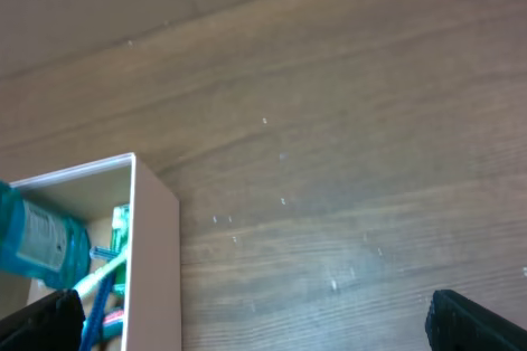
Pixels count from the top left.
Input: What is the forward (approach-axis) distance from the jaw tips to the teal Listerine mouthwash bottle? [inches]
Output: 7.6 inches
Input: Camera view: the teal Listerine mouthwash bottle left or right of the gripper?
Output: left
